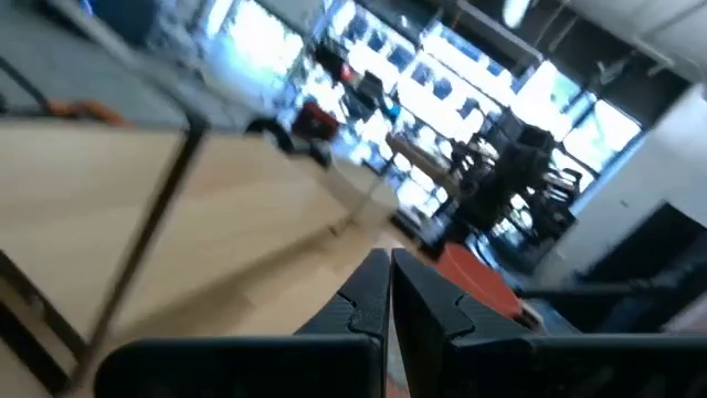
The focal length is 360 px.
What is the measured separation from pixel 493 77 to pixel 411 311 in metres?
4.29

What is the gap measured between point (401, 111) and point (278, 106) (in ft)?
4.94

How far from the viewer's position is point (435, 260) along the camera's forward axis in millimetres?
740

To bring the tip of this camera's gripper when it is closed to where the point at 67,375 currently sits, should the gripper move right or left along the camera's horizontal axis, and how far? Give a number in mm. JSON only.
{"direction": "left", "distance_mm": 168}

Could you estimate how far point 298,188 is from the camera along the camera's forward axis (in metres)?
0.51

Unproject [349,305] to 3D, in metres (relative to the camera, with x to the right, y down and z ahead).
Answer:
(-0.001, 0.020, 0.069)

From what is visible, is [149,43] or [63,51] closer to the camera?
[63,51]

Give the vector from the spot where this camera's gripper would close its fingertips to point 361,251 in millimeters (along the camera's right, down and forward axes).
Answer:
(-3, 57, 457)

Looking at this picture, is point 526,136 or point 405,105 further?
point 405,105

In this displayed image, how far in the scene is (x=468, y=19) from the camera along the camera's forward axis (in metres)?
3.86

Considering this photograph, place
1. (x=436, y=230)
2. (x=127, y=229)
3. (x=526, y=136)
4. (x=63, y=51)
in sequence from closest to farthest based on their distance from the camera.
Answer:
(x=127, y=229) → (x=526, y=136) → (x=436, y=230) → (x=63, y=51)

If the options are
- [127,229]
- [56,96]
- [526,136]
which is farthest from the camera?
[56,96]

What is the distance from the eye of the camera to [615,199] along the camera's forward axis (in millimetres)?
3723

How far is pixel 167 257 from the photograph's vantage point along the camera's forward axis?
0.849 ft

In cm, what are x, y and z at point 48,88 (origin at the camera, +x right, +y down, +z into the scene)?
(-180.7, -66.7, 207.0)

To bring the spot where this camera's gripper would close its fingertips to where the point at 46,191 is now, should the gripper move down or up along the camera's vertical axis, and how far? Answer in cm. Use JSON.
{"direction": "up", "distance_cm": 2.7}

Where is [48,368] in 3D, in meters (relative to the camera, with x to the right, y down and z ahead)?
(-0.169, 0.090, 0.194)

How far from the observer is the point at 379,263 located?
0.302 feet

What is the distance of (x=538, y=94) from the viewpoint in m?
3.82

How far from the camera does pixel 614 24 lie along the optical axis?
3.39 meters

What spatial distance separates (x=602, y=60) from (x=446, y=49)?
157.1 cm

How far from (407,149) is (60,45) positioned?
266.3cm

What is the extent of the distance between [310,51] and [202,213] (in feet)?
14.05

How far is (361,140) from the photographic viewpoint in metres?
4.23

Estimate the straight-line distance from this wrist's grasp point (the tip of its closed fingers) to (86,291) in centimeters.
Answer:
19.1

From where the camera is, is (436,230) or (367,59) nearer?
(436,230)

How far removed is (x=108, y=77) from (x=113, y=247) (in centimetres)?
310.8
